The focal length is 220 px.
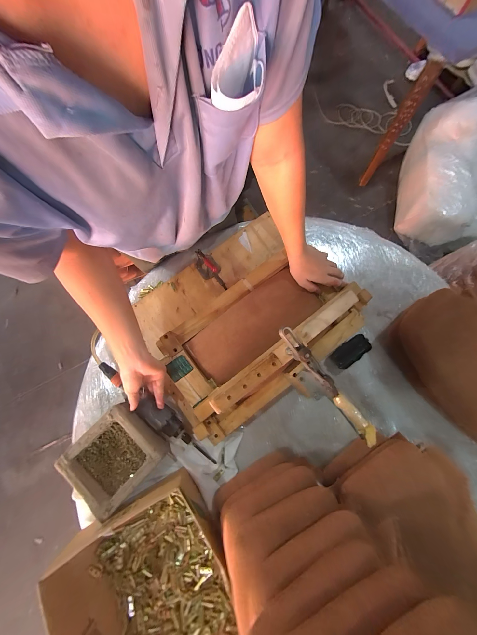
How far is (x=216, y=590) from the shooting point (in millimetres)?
467

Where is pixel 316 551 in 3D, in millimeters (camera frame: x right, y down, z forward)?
(106, 319, 302)

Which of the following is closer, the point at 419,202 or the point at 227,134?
the point at 227,134

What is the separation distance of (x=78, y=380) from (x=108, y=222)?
4.769ft

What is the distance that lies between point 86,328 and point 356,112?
2.697 m

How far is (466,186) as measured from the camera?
1.372 m

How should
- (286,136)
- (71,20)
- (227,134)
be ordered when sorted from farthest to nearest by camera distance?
(286,136) > (227,134) > (71,20)

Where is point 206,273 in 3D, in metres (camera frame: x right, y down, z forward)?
(-0.091, -0.127, 0.634)

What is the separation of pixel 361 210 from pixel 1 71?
2026 mm

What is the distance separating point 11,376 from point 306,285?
171.8cm

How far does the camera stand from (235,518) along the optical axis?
382mm

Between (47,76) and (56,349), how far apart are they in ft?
5.248

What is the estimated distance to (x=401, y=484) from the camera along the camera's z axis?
403mm

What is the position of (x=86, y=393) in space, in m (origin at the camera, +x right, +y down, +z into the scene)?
(-0.400, 0.201, 0.585)

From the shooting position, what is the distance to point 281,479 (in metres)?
0.422

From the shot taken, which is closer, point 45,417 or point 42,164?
point 42,164

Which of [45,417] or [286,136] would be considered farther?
[45,417]

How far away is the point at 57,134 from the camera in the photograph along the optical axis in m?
0.143

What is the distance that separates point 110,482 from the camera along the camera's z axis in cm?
50.7

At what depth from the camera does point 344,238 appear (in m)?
0.703

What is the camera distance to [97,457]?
0.518m

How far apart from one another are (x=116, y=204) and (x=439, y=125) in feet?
6.881

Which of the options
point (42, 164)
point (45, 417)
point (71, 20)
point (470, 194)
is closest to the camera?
point (71, 20)
